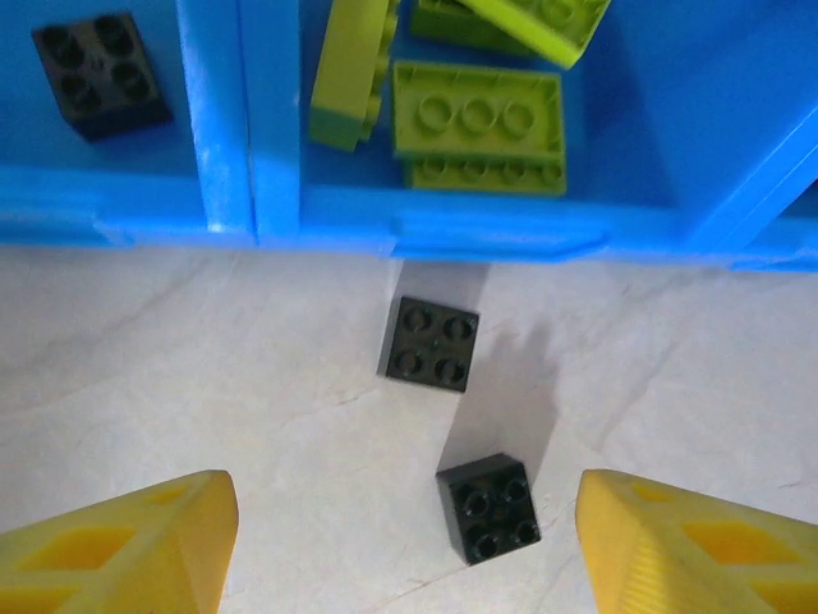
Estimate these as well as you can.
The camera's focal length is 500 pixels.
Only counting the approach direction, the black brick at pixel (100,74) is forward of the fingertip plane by 0.118 metres.
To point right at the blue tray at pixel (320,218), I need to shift 0.023 metres to the left and 0.033 metres up.
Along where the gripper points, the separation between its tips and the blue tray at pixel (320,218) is 0.070 metres.
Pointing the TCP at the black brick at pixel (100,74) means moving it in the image up.
